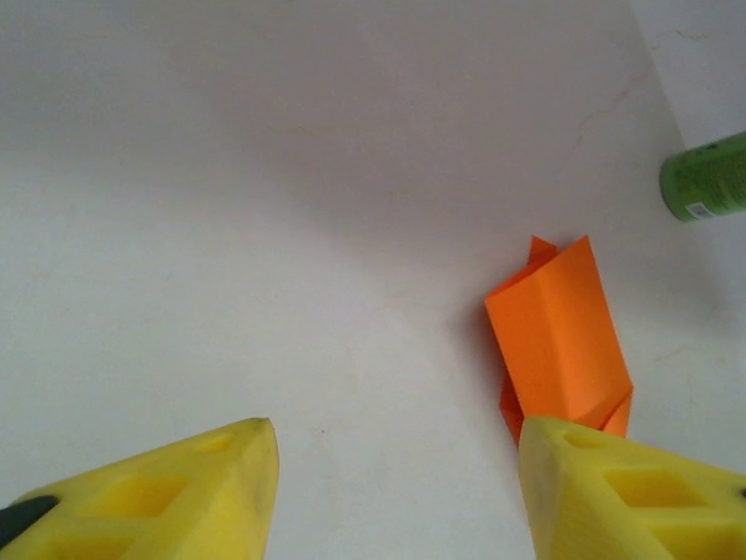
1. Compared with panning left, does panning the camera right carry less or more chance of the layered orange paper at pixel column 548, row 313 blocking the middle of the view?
more
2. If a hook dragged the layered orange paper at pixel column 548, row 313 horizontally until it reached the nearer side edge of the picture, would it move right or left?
right
